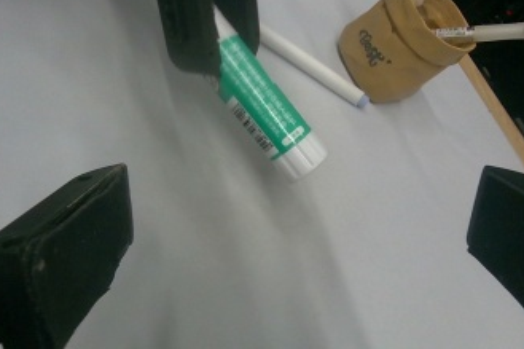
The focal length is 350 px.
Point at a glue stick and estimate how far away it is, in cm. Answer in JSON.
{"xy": [266, 105], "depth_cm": 15.4}
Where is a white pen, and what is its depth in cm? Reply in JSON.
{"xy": [309, 66], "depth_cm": 27.1}
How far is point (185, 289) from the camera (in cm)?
16.4
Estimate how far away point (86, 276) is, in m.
0.069
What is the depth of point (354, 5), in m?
0.368
